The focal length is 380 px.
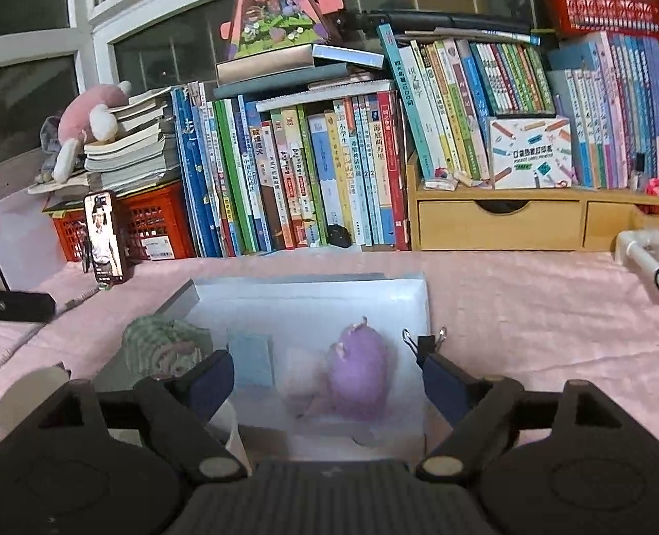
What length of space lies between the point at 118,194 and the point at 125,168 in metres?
0.046

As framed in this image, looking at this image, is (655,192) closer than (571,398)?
No

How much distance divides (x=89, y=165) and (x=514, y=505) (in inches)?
29.69

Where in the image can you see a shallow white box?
(414, 297)

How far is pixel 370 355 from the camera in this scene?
0.267 m

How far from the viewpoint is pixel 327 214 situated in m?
0.621

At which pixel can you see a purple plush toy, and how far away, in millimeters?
(360, 369), 262 millimeters

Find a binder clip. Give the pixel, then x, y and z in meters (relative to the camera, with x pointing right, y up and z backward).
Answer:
(427, 342), at (0.081, -0.062, -0.306)

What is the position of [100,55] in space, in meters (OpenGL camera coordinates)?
(-0.592, 0.547, -0.746)

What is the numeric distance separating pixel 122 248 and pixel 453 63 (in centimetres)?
61.5

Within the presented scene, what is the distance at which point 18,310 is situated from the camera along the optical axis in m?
0.187

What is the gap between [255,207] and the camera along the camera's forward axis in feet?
2.033

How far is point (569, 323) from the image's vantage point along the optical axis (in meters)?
0.337

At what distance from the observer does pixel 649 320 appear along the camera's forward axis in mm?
303

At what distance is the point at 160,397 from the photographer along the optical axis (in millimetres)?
80

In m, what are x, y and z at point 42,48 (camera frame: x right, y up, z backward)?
(-0.679, 0.517, -0.599)

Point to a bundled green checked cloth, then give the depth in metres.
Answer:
[159, 348], 0.321 metres

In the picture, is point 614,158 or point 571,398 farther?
point 614,158

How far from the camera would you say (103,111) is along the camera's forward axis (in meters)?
0.571

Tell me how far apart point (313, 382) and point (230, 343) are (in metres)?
0.143

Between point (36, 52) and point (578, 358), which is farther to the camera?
point (36, 52)
